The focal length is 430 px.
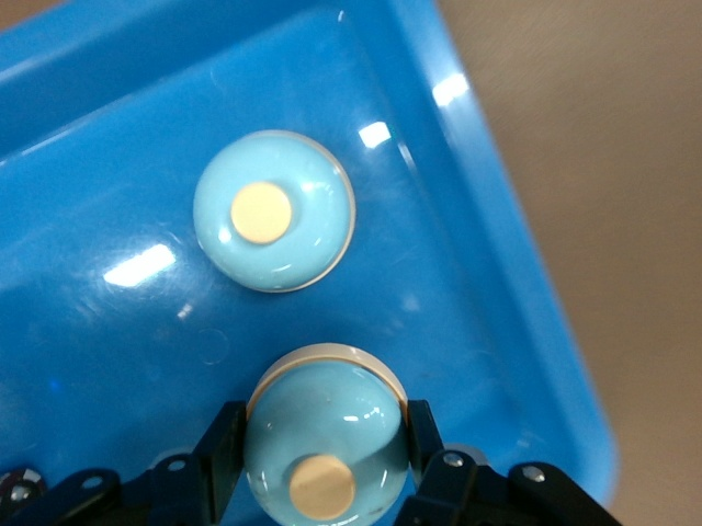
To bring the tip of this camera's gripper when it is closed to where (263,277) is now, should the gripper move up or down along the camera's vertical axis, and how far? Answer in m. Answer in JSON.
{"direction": "up", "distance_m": 0.055}

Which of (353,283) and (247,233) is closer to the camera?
(247,233)

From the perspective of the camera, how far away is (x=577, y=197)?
18.4cm

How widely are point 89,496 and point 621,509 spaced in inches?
8.88

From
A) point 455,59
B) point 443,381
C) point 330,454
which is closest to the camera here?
point 330,454

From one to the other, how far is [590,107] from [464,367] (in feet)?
0.410

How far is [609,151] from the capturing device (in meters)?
0.183

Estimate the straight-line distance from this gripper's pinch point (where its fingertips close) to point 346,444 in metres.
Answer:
0.040

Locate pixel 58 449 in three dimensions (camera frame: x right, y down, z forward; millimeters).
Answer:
(-132, 83, 188)

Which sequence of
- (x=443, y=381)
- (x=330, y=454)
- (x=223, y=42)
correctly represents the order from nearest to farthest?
(x=330, y=454) → (x=223, y=42) → (x=443, y=381)

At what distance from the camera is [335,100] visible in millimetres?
174

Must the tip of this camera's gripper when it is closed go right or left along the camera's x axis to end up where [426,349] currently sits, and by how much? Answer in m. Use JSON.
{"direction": "right", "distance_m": 0.043}

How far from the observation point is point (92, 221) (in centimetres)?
17.7

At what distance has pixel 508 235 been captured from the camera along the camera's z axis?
152 millimetres

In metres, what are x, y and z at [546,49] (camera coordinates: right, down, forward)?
(0.081, -0.091, 0.177)

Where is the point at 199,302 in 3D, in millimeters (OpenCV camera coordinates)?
(-67, 17, 183)

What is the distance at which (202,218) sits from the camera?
0.483ft

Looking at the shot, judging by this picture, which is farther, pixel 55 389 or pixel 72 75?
pixel 55 389

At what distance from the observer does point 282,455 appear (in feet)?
0.415

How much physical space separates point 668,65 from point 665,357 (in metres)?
0.129

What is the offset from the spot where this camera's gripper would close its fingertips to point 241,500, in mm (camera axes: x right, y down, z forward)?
(-41, 49, 30)

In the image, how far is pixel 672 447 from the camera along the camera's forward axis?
199 millimetres

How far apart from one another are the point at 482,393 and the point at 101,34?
204 mm

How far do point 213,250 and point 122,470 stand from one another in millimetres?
121

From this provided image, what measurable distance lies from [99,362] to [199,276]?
59 mm

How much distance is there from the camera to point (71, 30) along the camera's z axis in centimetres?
14.1
